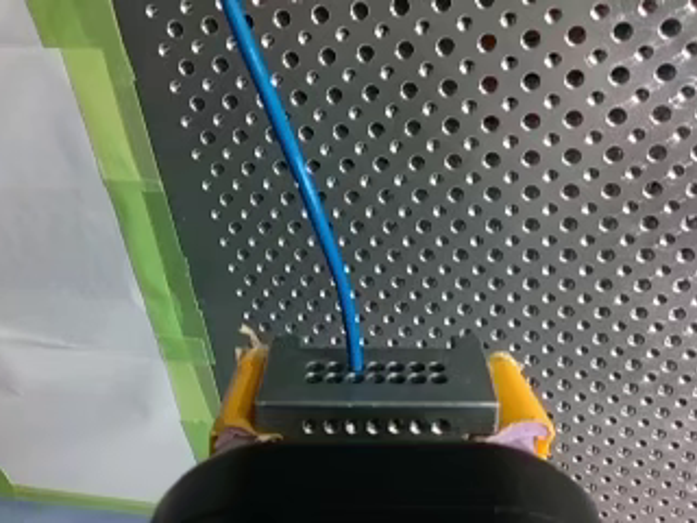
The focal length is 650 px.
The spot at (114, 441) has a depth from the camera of 594 millimeters.
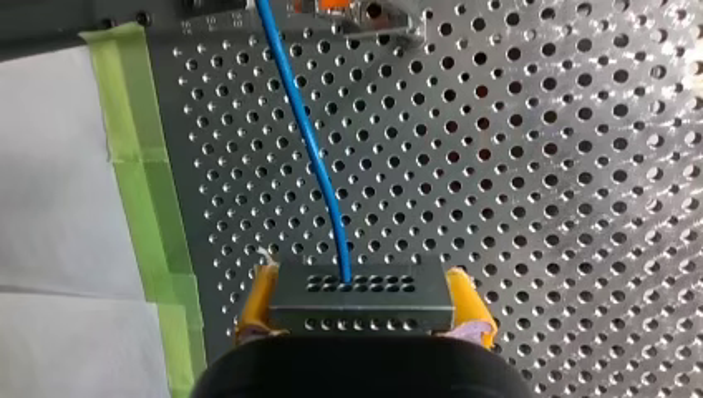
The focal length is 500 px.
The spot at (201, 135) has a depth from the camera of 374 millimeters.
